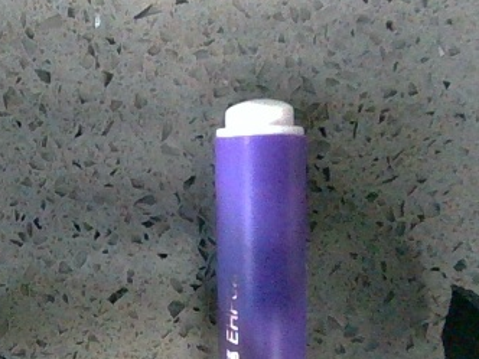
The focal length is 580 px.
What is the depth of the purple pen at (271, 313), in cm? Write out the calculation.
Physical span: about 1.4 cm
Edge pixels: (218, 313), (305, 313)
Apparent span = 305 - 218 = 87 px
Distance = focal length * physical span / apparent span = 580 * 1.4 / 87 = 9.3 cm
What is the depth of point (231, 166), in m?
0.095
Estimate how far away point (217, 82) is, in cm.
10.6
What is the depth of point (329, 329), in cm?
10.8
